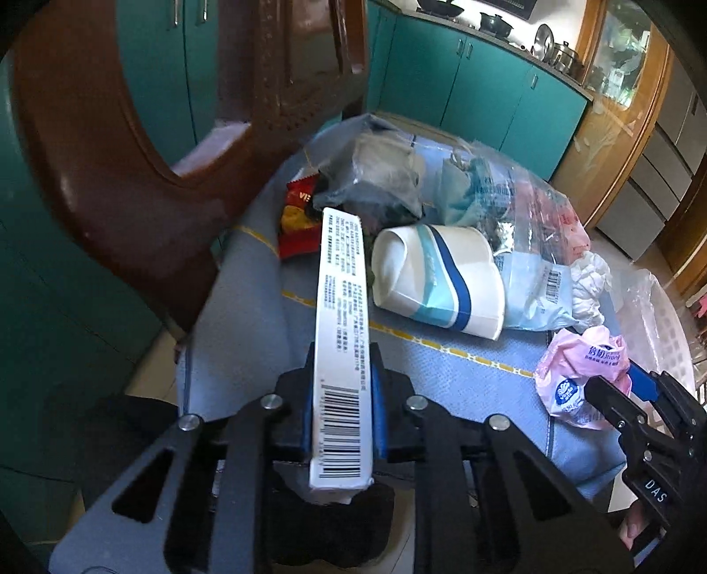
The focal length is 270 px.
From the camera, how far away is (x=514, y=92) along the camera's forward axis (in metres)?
1.082

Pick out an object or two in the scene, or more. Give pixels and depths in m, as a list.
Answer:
- long white carton [337, 335]: 0.106 m

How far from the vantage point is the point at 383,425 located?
74mm

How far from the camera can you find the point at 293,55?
14.6 cm

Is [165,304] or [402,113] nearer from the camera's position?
[165,304]

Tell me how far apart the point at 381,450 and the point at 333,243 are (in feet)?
0.310

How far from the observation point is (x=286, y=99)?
0.157 metres

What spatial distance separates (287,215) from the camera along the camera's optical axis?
0.614 feet

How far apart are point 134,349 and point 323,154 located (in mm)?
620

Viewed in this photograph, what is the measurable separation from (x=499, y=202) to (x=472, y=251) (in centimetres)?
6.2

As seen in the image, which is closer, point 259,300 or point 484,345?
point 259,300

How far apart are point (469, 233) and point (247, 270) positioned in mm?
148

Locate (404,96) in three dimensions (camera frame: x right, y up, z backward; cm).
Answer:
(39.8, 120.8, -141.4)

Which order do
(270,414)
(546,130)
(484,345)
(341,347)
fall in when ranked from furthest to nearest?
(546,130) → (484,345) → (341,347) → (270,414)

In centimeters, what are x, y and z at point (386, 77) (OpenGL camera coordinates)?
(27.9, 131.8, -134.9)

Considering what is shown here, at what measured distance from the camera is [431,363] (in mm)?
155

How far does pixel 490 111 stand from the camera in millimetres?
1253

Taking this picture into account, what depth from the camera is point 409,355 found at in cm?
15.7
